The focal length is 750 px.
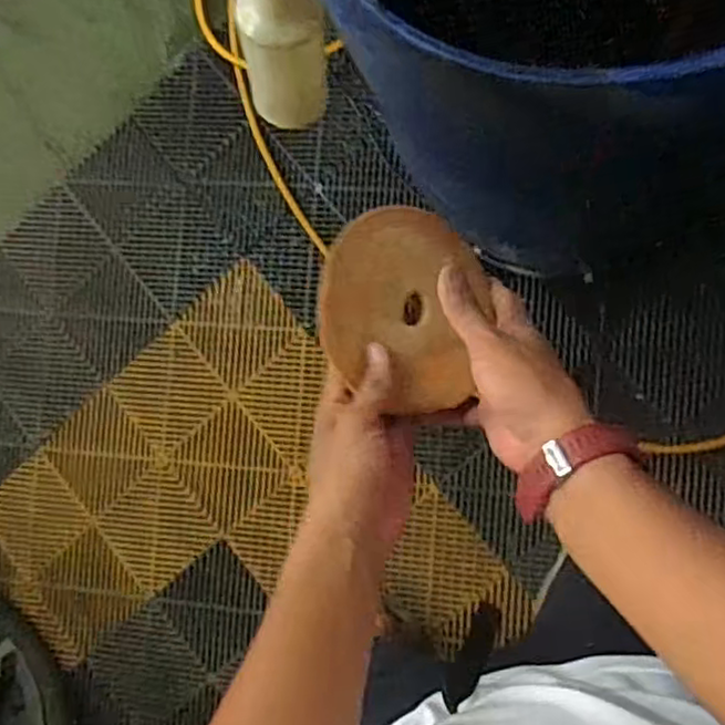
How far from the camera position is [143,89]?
1.631m

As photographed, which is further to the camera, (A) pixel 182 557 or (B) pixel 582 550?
(A) pixel 182 557

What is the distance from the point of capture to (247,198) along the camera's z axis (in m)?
1.510

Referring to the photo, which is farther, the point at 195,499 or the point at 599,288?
the point at 195,499

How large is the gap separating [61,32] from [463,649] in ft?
4.965

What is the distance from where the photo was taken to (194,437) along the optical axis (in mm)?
1545

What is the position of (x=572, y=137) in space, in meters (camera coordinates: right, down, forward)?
(0.370, -0.395, 1.302)

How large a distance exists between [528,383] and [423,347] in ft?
0.343

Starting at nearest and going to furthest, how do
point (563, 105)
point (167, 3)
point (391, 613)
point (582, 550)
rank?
point (582, 550) → point (563, 105) → point (391, 613) → point (167, 3)

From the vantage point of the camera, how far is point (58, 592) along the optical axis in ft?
5.115

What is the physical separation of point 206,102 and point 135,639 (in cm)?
108.3

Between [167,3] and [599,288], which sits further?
[167,3]

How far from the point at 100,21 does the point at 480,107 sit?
86.6cm

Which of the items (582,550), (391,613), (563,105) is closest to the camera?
(582,550)

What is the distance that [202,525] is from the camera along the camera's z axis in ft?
5.008

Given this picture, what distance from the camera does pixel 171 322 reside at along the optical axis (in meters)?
1.547

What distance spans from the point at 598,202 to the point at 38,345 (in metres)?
1.160

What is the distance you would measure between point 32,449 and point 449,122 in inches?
42.52

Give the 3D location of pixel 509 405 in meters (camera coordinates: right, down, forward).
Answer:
(0.090, 0.026, 0.457)

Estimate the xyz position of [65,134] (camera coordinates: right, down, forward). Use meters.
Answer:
(-0.649, -0.499, 1.654)

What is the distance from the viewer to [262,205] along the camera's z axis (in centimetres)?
150.7

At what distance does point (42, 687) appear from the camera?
147.3cm

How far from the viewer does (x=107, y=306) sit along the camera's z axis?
157.7cm
